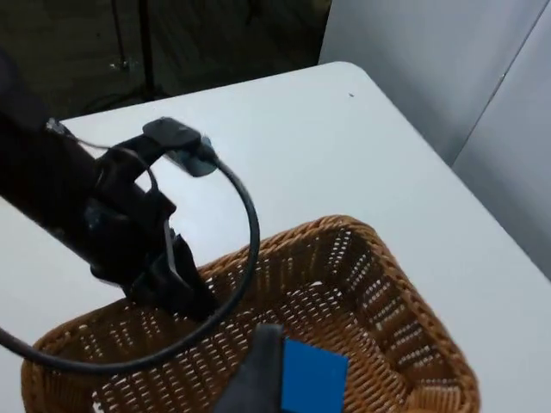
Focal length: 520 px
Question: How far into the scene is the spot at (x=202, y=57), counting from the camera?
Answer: Around 202.5 centimeters

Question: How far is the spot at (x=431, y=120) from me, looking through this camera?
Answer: Around 85.3 centimeters

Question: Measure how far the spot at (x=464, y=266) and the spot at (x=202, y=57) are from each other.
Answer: Around 161.2 centimeters

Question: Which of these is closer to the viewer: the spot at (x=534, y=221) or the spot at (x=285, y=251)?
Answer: The spot at (x=285, y=251)

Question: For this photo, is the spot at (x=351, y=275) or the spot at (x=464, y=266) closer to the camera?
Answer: The spot at (x=351, y=275)

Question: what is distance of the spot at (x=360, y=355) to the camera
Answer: Around 53.9 centimeters

